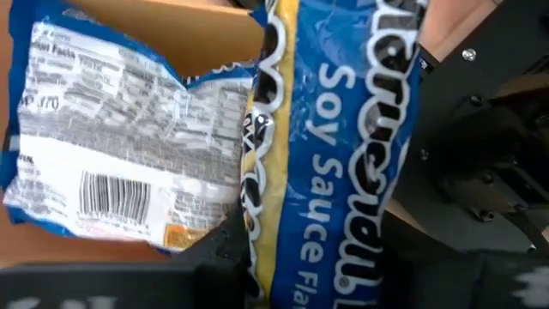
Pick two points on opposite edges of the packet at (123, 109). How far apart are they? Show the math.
Physical size ≈ 9.2 cm
Opposite edges: (105, 238), (133, 40)
Apparent size = √((133 - 105)² + (238 - 40)²) = 200 px
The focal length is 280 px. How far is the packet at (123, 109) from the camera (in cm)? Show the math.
Depth = focal length · physical size / apparent size = 280 · 9.2 / 200 = 12.9 cm
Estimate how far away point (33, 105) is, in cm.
12.4
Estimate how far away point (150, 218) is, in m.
0.124
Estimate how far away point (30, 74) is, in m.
0.124
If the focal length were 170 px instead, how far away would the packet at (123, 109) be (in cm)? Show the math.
Depth = focal length · physical size / apparent size = 170 · 9.2 / 200 = 7.8 cm
